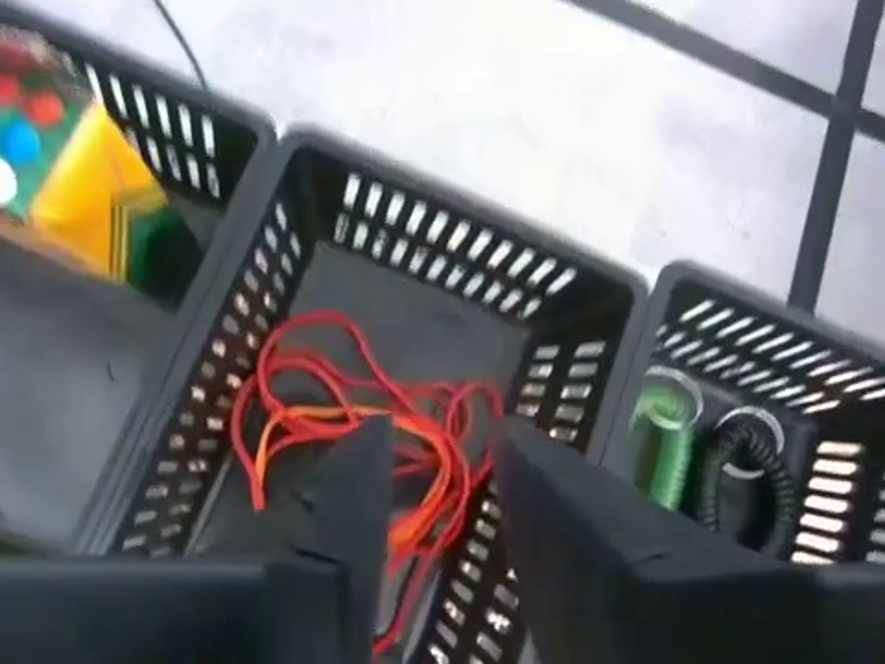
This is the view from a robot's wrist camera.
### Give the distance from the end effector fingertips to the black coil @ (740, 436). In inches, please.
6.1

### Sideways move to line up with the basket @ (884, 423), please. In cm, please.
right 15.2

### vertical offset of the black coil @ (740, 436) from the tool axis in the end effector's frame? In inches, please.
down 2.1

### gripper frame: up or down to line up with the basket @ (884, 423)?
down

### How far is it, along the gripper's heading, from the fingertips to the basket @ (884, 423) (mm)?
78

